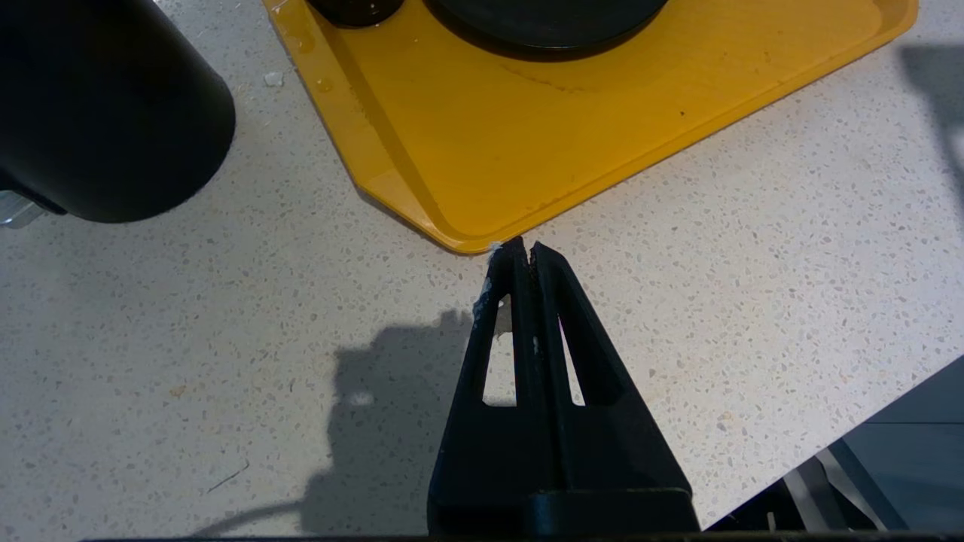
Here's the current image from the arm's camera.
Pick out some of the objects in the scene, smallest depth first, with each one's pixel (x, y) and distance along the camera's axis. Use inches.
- black cylindrical container: [108, 114], 9.9 in
- yellow tray: [474, 147], 12.7 in

